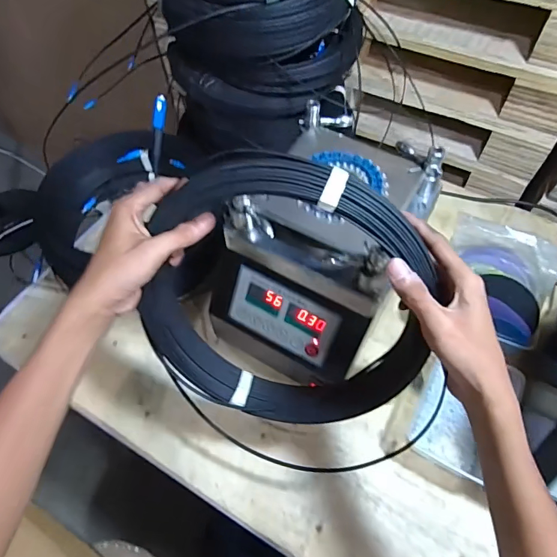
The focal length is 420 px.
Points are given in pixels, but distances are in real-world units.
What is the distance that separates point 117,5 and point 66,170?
1.051 metres

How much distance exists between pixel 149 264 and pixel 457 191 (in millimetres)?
734

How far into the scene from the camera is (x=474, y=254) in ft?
2.219

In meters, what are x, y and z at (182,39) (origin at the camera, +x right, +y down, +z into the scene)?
(-0.159, -0.394, 0.694)

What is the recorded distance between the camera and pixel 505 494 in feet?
1.059

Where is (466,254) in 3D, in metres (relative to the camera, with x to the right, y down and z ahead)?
(0.304, -0.039, 0.679)

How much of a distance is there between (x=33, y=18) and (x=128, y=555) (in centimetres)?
170.9

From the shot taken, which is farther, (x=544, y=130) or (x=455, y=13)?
(x=455, y=13)

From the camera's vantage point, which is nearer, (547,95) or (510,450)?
(510,450)

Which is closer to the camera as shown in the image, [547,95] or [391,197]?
[391,197]

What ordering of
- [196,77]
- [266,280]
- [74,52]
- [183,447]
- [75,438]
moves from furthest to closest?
[74,52], [75,438], [196,77], [183,447], [266,280]

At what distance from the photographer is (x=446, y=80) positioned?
0.875 metres

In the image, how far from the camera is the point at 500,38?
2.626 ft

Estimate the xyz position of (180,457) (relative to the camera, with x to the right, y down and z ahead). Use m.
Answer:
(-0.143, 0.261, 0.613)

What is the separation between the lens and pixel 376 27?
81.9 centimetres

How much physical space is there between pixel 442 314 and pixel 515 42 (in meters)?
0.722

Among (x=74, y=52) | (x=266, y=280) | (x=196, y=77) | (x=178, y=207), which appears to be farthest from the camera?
(x=74, y=52)

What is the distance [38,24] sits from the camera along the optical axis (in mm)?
1501

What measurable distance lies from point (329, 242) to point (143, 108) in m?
0.965

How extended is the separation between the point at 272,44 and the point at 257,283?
0.385 meters

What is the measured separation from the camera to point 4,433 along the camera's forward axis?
0.328m

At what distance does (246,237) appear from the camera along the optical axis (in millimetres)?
537

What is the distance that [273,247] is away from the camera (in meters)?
0.533
